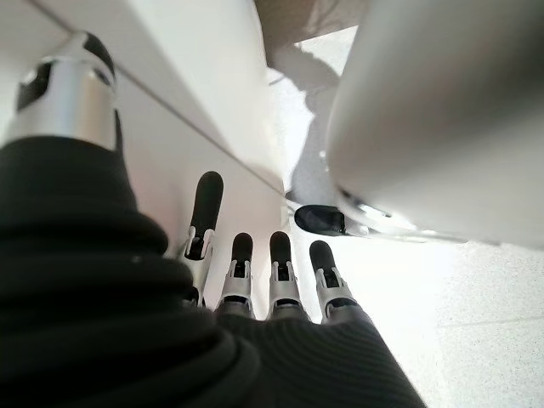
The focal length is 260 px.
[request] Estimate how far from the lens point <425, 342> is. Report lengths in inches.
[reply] 21.3 in.
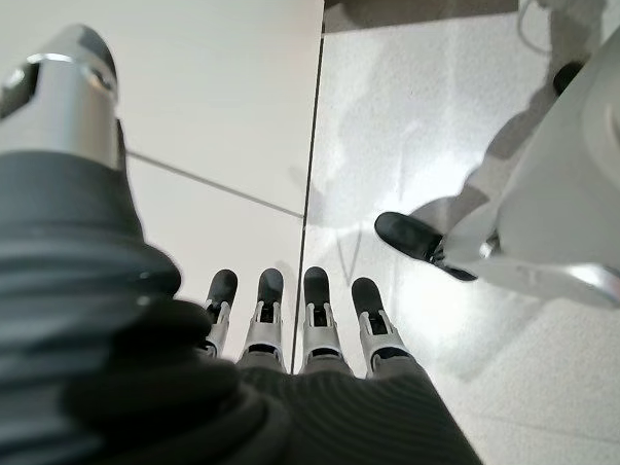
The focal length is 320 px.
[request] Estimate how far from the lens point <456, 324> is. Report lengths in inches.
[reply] 23.0 in.
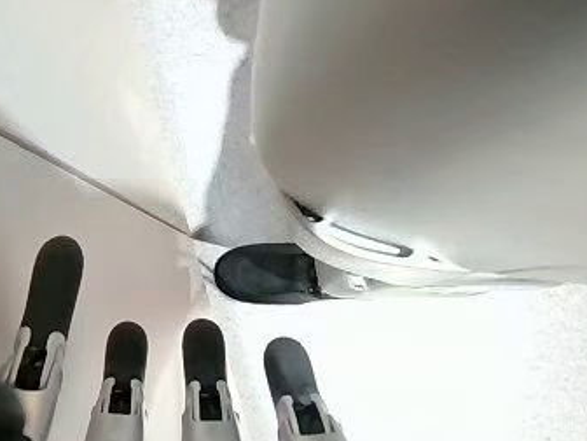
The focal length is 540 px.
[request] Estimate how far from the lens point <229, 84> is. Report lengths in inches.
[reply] 25.6 in.
